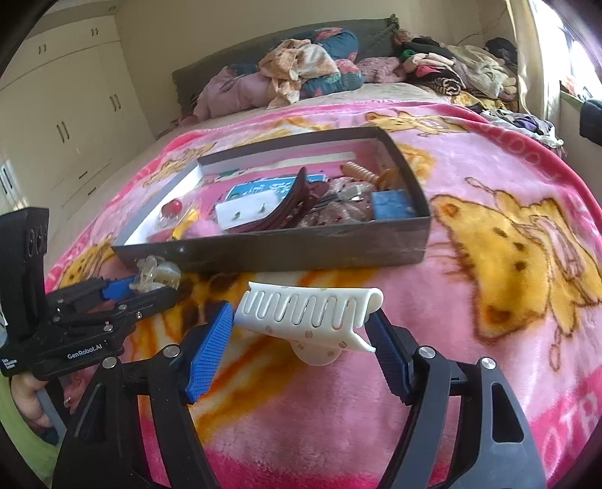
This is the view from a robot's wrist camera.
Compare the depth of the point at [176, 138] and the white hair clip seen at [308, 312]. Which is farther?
the point at [176, 138]
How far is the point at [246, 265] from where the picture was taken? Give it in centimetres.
~17.0 centimetres
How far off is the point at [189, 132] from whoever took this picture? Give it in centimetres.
~72.5 centimetres
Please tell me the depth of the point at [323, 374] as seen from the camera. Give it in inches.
~4.6 inches
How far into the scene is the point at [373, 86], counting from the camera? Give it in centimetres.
~103.9 centimetres
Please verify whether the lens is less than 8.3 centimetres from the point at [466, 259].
no
